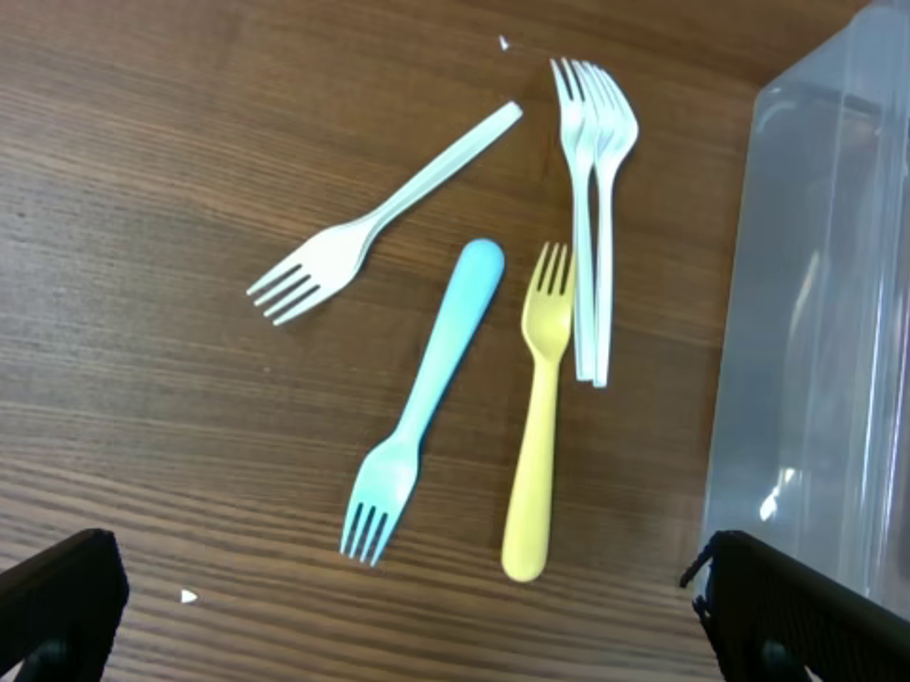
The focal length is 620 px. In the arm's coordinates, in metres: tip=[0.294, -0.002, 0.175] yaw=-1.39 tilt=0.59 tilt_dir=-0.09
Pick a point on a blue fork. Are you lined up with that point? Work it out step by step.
Blue fork: at (389, 466)
Going straight down, the gripper lands at: (339, 460)
Offset right in the picture ≈ 0.022 m
Offset up in the picture ≈ -0.003 m
Picture right, in the arm's axes = (cos(yaw), sin(yaw)) = (cos(-1.39), sin(-1.39)) = (0.180, -0.984)
Picture up, in the arm's axes = (-sin(yaw), cos(yaw)) = (0.984, 0.180)
Move = offset right · picture right + offset up · picture up = 0.022 · (0.180, -0.984) + (-0.003) · (0.984, 0.180) = (0.001, -0.022) m
Goal = tip + move = (0.294, -0.002) + (0.001, -0.022) = (0.295, -0.024) m
Length of the move = √(0.001² + (-0.022)²) = 0.022 m
Lined up (within 0.02 m)? 0.022 ≥ 0.02, so no
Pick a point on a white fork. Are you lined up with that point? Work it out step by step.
White fork: at (313, 273)
Going straight down, the gripper lands at: (339, 460)
Offset right in the picture ≈ -0.014 m
Offset up in the picture ≈ 0.084 m
Picture right, in the arm's axes = (cos(yaw), sin(yaw)) = (cos(-1.39), sin(-1.39)) = (0.180, -0.984)
Picture up, in the arm's axes = (-sin(yaw), cos(yaw)) = (0.984, 0.180)
Move = offset right · picture right + offset up · picture up = -0.014 · (0.180, -0.984) + 0.084 · (0.984, 0.180) = (0.080, 0.029) m
Goal = tip + move = (0.294, -0.002) + (0.080, 0.029) = (0.374, 0.027) m
Length of the move = √(0.080² + 0.029²) = 0.085 m
Lined up (within 0.02 m)? 0.085 ≥ 0.02, so no
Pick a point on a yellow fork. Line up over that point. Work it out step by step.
Yellow fork: at (550, 292)
Going straight down, the gripper lands at: (339, 460)
Offset right in the picture ≈ 0.101 m
Offset up in the picture ≈ 0.082 m
Picture right, in the arm's axes = (cos(yaw), sin(yaw)) = (cos(-1.39), sin(-1.39)) = (0.180, -0.984)
Picture up, in the arm's axes = (-sin(yaw), cos(yaw)) = (0.984, 0.180)
Move = offset right · picture right + offset up · picture up = 0.101 · (0.180, -0.984) + 0.082 · (0.984, 0.180) = (0.099, -0.085) m
Goal = tip + move = (0.294, -0.002) + (0.099, -0.085) = (0.393, -0.087) m
Length of the move = √(0.099² + (-0.085)²) = 0.130 m
Lined up before the move (within 0.02 m)? 0.130 ≥ 0.02, so no
